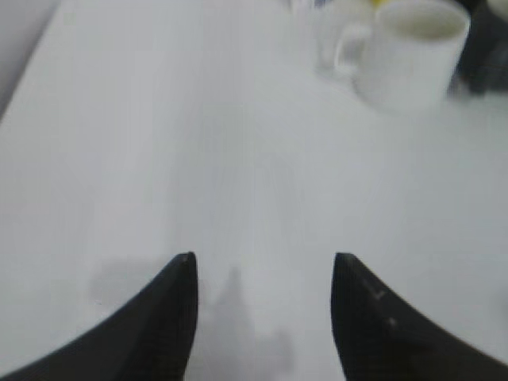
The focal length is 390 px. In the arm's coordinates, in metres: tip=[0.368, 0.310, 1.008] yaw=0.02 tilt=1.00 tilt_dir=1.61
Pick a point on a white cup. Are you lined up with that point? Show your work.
White cup: at (413, 49)
Going straight down, the gripper lands at: (264, 379)
Offset right in the image ≈ 0.128 m
Offset up in the image ≈ 0.241 m
Image right, in the arm's axes = (cos(yaw), sin(yaw)) = (cos(0.02), sin(0.02)) = (1.000, 0.020)
Image up, in the arm's axes = (-sin(yaw), cos(yaw)) = (-0.020, 1.000)
Move = offset right · image right + offset up · image up = 0.128 · (1.000, 0.020) + 0.241 · (-0.020, 1.000) = (0.123, 0.244) m
Target = tip + move = (0.368, 0.310) + (0.123, 0.244) = (0.491, 0.554) m
Distance to move = √(0.123² + 0.244²) = 0.273 m
Lined up (within 0.02 m)? 0.273 ≥ 0.02, so no
